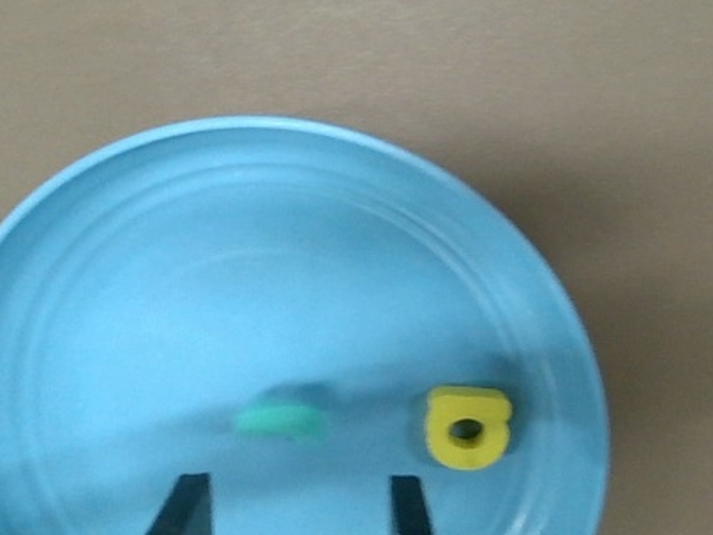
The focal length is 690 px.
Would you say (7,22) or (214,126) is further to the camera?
(7,22)

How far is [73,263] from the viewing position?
20.5cm

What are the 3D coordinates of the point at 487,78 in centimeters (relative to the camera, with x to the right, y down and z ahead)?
(3.8, -5.5, 19.7)

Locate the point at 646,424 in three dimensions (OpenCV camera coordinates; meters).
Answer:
(0.092, 0.050, 0.219)

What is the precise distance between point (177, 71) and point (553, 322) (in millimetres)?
130

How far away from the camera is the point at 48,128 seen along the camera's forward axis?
8.11 inches

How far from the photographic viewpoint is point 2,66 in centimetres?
20.2

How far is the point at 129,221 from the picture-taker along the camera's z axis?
202 millimetres

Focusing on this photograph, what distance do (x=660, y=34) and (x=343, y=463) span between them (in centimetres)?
16.0

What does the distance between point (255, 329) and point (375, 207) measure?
5.4cm

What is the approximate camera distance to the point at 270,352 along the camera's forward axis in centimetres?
21.4

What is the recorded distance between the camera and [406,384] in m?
0.214

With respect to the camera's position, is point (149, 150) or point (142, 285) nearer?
point (149, 150)

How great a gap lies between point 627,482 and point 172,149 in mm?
176

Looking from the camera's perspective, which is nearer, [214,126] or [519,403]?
[214,126]

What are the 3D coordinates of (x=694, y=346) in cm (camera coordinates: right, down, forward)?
(10.4, 2.4, 21.2)

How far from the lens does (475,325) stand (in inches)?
8.18

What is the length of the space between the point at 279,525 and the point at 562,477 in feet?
0.301

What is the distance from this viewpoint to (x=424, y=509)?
0.141m

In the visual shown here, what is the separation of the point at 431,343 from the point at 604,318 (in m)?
0.054

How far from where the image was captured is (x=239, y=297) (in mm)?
210
